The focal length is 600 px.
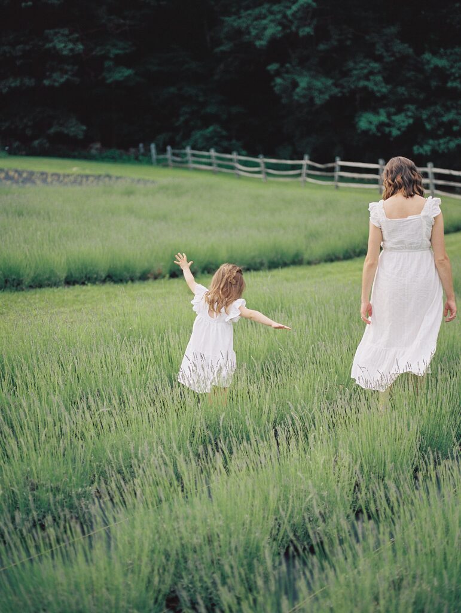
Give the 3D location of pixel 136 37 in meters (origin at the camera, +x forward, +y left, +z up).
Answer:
(34.84, 5.48, 15.68)

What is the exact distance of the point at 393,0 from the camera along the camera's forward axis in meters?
28.7

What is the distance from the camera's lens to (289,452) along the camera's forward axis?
3275 mm

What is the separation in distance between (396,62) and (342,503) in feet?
92.5

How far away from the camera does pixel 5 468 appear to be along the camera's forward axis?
10.5ft

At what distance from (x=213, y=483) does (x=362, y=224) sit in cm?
1144

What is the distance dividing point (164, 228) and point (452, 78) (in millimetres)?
20141

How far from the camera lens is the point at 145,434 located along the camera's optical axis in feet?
11.8

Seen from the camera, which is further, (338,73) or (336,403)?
(338,73)

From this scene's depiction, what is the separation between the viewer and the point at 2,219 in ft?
37.2

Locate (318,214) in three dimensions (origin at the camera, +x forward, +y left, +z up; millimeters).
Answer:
(15266, -2262, 2362)

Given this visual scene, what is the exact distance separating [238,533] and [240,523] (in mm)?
46

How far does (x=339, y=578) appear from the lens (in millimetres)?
2299

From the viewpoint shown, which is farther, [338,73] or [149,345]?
[338,73]

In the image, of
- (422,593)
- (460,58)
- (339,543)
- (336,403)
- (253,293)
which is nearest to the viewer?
(422,593)

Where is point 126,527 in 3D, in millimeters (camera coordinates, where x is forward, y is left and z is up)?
(2605, 454, -964)

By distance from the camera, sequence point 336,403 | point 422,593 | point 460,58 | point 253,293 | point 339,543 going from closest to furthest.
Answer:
point 422,593
point 339,543
point 336,403
point 253,293
point 460,58

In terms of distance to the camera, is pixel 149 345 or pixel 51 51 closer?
pixel 149 345

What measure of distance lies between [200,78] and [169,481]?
115 feet

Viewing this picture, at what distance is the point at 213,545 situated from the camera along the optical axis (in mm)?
2646

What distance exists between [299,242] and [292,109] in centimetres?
2245

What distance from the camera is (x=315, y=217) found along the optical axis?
47.3 ft

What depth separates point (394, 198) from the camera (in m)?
4.11
